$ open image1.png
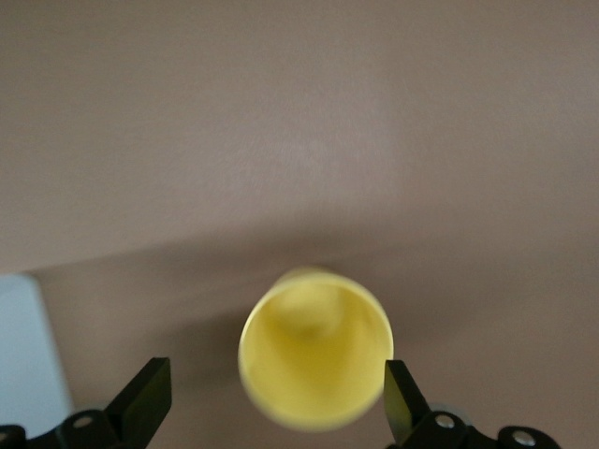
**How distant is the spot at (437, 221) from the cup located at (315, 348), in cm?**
Somewhere around 12.6 centimeters.

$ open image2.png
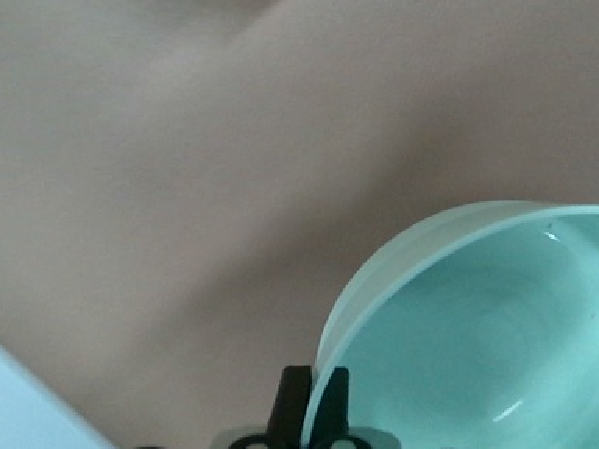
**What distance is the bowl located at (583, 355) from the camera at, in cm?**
I'd say 18.2 centimeters.

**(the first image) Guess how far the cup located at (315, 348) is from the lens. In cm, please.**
Depth: 25.4 centimeters.

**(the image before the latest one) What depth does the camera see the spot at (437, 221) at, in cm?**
Its depth is about 26.1 centimeters.

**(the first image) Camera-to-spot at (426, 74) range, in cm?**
It's about 25.2 centimeters away.

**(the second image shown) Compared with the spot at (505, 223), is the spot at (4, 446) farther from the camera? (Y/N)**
Y

